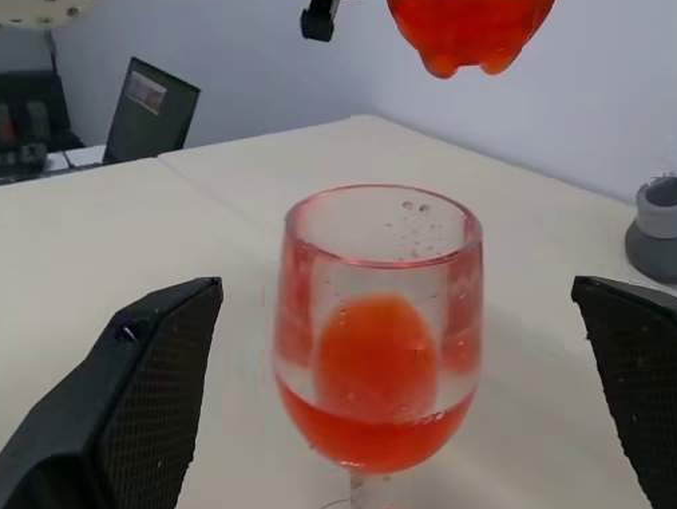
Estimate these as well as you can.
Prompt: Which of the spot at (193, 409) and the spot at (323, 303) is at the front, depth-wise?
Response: the spot at (193, 409)

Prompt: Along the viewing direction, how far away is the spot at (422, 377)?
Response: around 6.2 inches

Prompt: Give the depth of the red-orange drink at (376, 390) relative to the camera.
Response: around 6.1 inches

